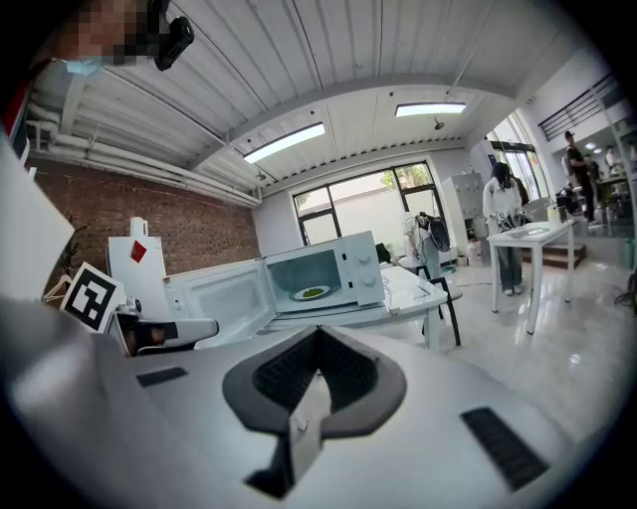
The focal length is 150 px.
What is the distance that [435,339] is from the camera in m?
0.400

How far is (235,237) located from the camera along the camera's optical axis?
2.924 meters

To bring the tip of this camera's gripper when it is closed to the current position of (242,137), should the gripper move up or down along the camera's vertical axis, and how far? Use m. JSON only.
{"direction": "up", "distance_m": 1.488}

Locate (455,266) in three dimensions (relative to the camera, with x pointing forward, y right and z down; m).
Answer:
(2.334, 2.701, 0.323)

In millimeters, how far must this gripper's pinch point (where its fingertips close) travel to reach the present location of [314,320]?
428

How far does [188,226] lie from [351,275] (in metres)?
2.564

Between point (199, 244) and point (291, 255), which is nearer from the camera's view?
point (291, 255)

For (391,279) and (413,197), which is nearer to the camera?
(391,279)

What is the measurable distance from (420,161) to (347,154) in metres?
1.767

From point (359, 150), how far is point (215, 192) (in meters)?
2.961

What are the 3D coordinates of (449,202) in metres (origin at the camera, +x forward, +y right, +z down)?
(2.391, 2.665, -0.977)

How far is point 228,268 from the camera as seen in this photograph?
40.2 cm

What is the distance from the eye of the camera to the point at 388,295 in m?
0.514

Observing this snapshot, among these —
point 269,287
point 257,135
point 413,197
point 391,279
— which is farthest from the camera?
point 413,197

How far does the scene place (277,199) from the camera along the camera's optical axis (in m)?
3.528

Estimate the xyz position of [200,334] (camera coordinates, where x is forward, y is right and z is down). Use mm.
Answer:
(136, -137, 99)

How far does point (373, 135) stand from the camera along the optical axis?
7.515 ft

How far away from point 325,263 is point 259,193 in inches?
137.30

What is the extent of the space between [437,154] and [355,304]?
13.079ft

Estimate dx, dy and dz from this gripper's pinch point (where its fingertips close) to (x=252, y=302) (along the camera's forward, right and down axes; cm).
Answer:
(35.8, -21.1, 12.2)

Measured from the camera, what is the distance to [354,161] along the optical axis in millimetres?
2926

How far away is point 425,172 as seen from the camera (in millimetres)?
2817

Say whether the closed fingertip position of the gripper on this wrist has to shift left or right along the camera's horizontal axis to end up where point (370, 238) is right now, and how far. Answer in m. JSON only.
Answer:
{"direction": "right", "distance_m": 0.170}

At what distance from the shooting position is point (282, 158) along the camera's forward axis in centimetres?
251.2

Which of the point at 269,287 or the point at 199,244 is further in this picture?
the point at 199,244

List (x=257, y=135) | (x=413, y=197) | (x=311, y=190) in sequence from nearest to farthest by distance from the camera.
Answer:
(x=257, y=135)
(x=413, y=197)
(x=311, y=190)

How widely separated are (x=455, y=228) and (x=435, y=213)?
0.595 m
